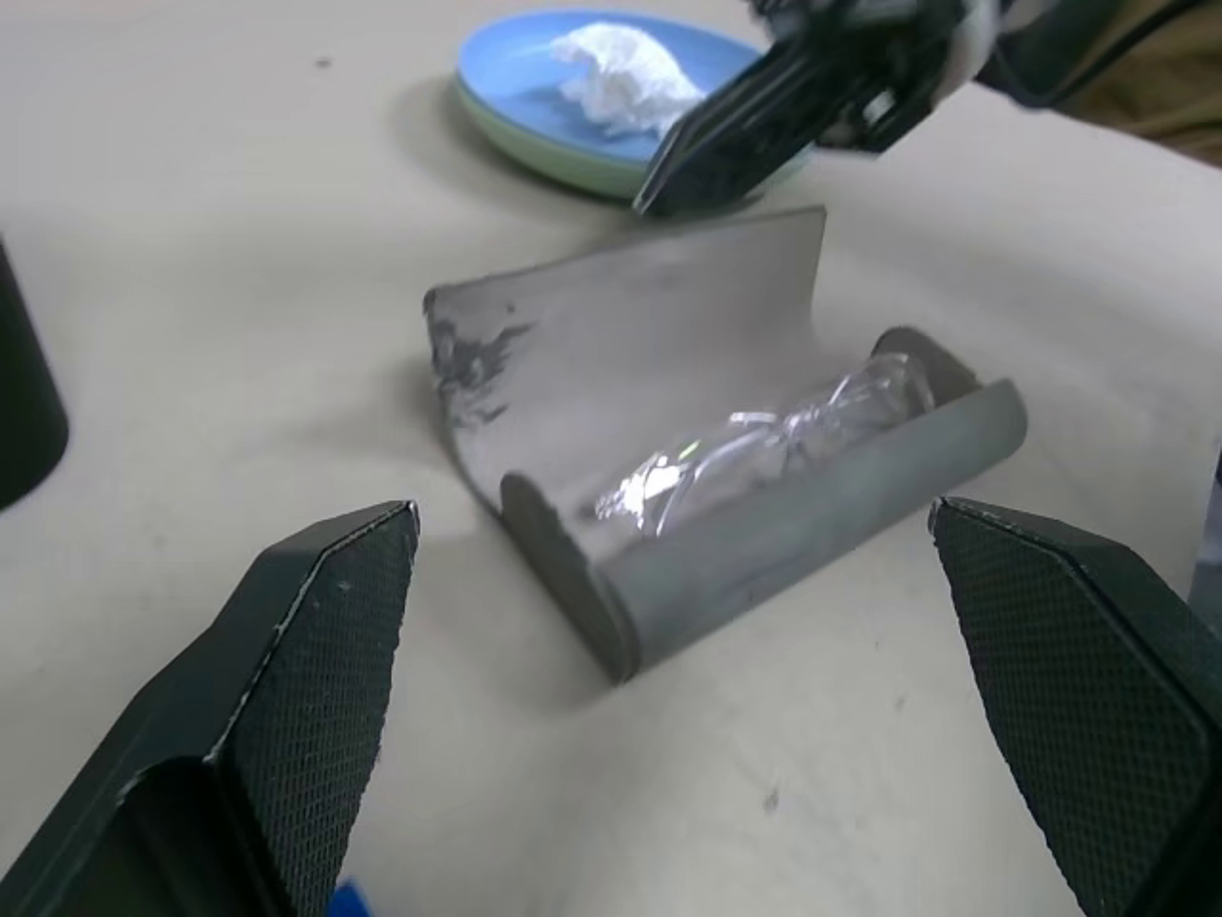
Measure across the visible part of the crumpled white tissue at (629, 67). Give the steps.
Real size: about 4.9 cm
Edges: (584, 113), (657, 40)
Size in pixels = sqrt((657 - 584)^2 + (113 - 40)^2) = 103 px
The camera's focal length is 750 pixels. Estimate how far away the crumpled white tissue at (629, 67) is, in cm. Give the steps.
Depth = focal length * real size / size in pixels = 750 * 4.9 / 103 = 35.7 cm
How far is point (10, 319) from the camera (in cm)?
16.1
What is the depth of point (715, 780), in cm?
15.4
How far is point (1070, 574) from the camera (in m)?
0.072
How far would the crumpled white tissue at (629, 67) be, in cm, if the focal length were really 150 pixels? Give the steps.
Depth = focal length * real size / size in pixels = 150 * 4.9 / 103 = 7.1 cm
